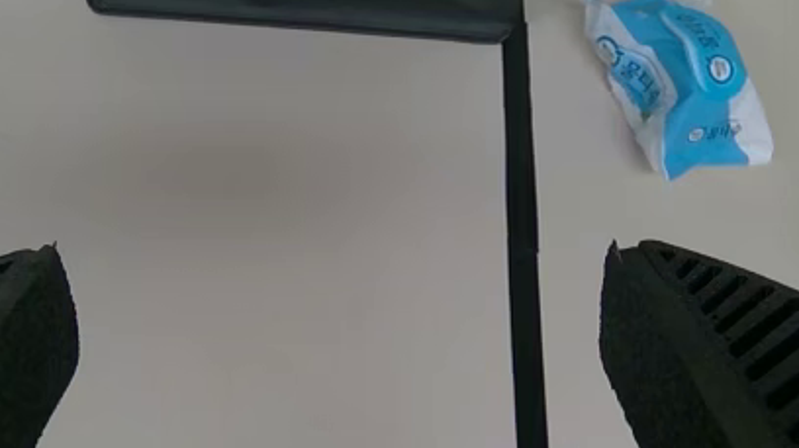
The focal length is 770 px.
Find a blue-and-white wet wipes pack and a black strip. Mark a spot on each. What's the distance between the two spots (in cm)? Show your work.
Blue-and-white wet wipes pack: pixel (680, 85), depth ≈ 47.1 cm
Black strip: pixel (519, 149), depth ≈ 50.9 cm
Difference in the image plane ≈ 10.0 cm
Depth difference = 50.9 − 47.1 = 3.8 cm
Total distance = √(difference in the image plane² + depth difference²) = √(10.0² + 3.8²) = 10.7 cm
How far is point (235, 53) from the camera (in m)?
0.523
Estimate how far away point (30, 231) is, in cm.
45.9
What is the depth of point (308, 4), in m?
0.522
